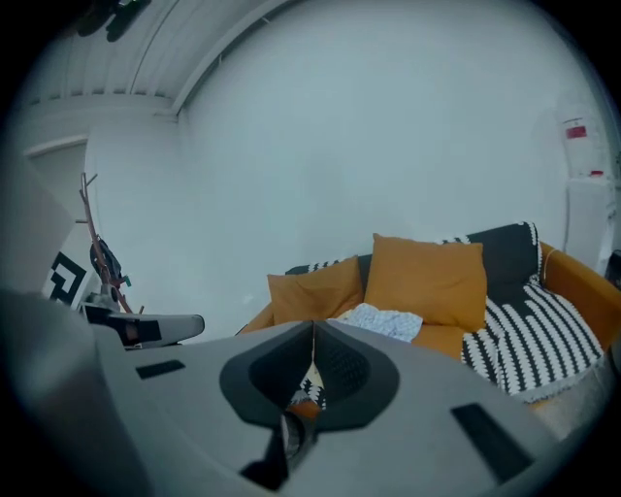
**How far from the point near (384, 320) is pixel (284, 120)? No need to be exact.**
Approx. 112 cm.

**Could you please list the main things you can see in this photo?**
A sofa with cushions, a striped throw, a crumpled pale cloth, a branching stand and a gripper are in view.

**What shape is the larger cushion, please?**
Roughly square

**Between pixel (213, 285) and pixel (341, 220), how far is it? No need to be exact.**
Approx. 129 cm.

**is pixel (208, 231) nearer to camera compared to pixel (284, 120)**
No.

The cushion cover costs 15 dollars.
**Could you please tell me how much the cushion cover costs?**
15 dollars

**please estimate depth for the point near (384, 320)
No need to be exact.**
Approx. 44 cm.

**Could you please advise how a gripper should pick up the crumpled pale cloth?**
Pinch a raised fold and lift gently

